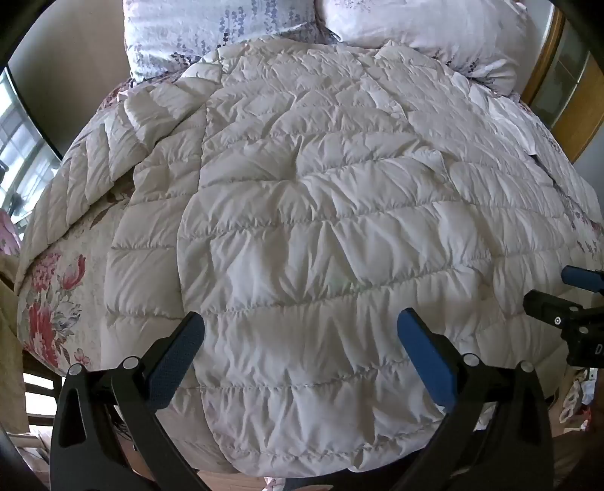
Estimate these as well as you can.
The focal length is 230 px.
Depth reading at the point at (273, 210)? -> 145 millimeters
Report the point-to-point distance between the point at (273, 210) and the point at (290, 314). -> 65 millimeters
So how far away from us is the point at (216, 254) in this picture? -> 135 millimeters
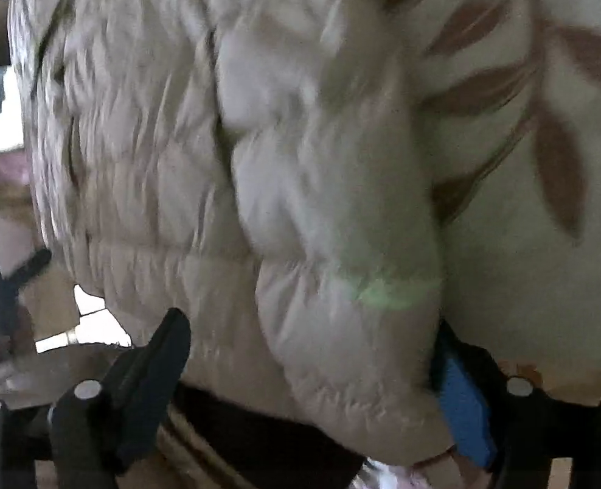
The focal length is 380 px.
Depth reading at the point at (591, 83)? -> 65 millimeters
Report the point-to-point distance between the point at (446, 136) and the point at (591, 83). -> 45 millimeters
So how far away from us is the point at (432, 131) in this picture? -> 98 millimeters
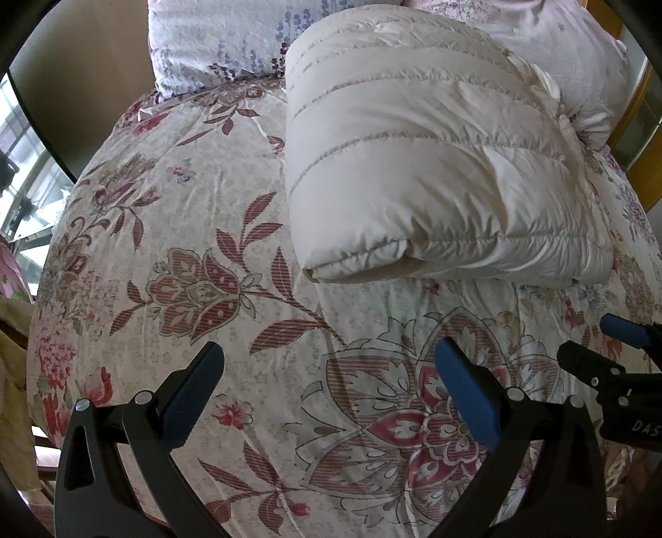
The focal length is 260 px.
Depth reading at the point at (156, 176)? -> 203 millimeters
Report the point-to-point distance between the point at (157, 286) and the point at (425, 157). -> 183 millimeters
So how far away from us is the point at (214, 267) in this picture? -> 162 millimeters
